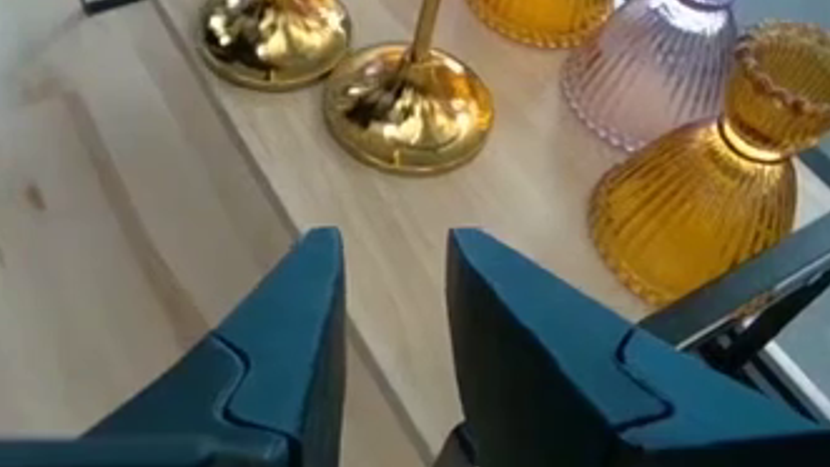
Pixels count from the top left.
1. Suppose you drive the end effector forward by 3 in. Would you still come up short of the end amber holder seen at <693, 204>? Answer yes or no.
Yes.
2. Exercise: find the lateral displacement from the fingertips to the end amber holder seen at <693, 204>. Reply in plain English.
From here, 4 in right.
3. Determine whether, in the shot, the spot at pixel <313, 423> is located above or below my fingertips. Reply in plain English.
In the shot, the spot at pixel <313, 423> is below the fingertips.
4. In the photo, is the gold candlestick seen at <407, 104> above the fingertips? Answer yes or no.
Yes.
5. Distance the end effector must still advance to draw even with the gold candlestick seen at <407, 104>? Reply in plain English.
Estimated 8 in.
